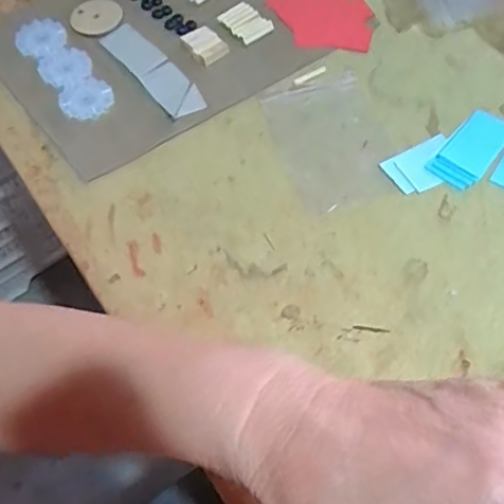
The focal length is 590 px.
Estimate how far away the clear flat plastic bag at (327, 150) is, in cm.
43.3
